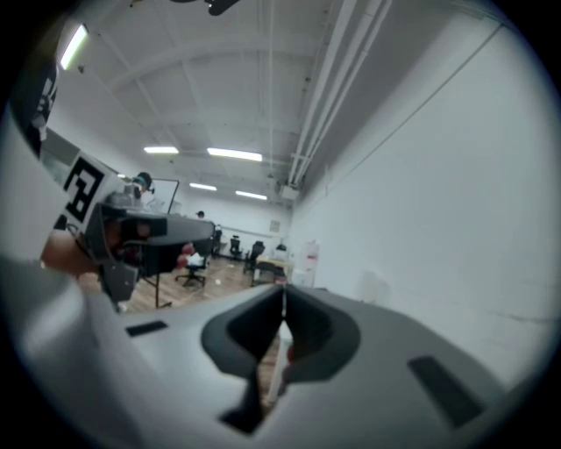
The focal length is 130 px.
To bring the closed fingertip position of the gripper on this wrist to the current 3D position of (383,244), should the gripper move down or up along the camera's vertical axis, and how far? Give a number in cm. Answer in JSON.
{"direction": "down", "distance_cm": 10.4}

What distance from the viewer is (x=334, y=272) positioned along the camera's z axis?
1.333 meters

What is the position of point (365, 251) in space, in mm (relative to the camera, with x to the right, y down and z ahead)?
(632, 238, 905)

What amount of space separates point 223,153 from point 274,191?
2811 millimetres

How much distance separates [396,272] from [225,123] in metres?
3.744

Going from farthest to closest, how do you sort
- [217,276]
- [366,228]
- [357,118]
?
1. [217,276]
2. [357,118]
3. [366,228]

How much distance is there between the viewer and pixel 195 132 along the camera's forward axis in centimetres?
275.4

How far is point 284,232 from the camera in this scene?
602.7cm

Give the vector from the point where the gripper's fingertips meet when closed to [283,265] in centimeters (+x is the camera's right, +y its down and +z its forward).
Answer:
(-1.4, 106.5, 305.5)

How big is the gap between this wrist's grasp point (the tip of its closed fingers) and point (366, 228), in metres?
1.072

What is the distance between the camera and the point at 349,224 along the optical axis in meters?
1.229

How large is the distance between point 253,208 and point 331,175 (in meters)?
4.653

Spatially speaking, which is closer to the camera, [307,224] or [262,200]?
[307,224]

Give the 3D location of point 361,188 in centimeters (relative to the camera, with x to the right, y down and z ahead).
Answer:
(71.8, -29.4, 109.7)

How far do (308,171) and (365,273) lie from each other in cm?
345.6

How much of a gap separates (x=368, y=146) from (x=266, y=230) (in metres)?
5.339

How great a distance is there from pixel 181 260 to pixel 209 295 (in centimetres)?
267.7

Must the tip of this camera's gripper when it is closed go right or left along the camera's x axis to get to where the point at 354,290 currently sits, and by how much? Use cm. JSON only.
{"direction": "right", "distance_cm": 58.0}

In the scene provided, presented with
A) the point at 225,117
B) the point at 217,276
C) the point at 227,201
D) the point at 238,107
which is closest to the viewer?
the point at 238,107

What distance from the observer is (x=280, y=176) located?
4270 mm

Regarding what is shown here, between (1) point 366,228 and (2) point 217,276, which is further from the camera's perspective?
(2) point 217,276

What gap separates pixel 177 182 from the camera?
4.344 feet

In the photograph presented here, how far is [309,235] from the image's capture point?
2.644 meters

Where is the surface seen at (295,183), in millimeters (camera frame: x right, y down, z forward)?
(299, -963, 3330)

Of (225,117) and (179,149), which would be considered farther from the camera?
(179,149)

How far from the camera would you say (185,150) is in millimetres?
3455

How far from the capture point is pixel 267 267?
268.6 cm
